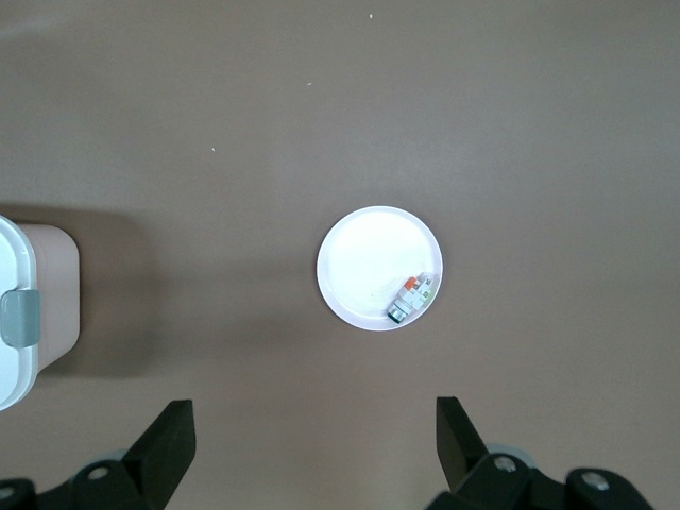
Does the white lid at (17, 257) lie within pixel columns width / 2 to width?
No
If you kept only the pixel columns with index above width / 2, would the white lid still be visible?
No
